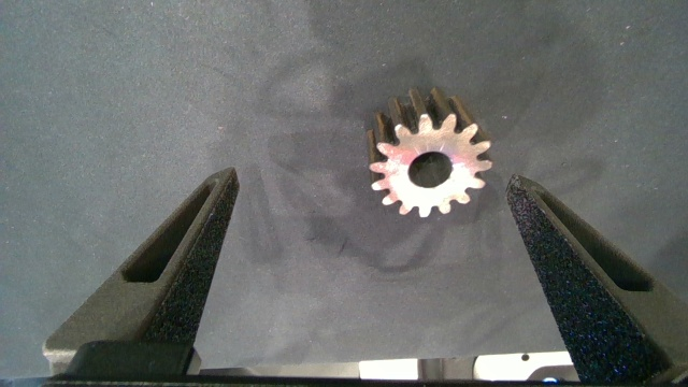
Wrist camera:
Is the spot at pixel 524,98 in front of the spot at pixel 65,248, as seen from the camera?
Yes
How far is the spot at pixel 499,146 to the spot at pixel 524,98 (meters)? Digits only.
0.021
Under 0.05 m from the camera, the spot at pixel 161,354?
No
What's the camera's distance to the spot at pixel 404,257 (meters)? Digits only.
0.181
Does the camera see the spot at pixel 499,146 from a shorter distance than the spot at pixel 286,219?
Yes
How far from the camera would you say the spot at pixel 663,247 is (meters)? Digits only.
0.175
